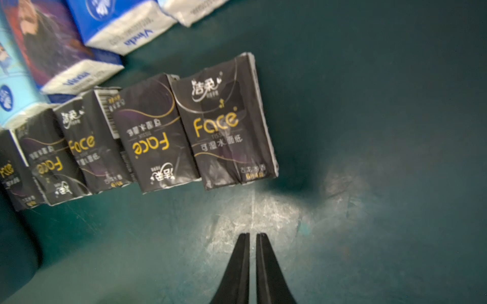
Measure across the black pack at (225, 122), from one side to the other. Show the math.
Actual size: about 4.5 cm
Edges: (186, 131), (263, 114)
Size in pixels = sqrt((263 - 186)^2 + (131 - 114)^2) = 79 px
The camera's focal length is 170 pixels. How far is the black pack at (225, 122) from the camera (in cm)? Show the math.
Distance from the camera = focal length * actual size / size in pixels = 170 * 4.5 / 79 = 9.7 cm
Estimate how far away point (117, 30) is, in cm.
9.8
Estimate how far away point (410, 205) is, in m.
0.10
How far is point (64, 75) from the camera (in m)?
0.11
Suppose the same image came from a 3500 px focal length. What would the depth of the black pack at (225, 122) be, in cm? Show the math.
Distance from the camera = focal length * actual size / size in pixels = 3500 * 4.5 / 79 = 199.4 cm
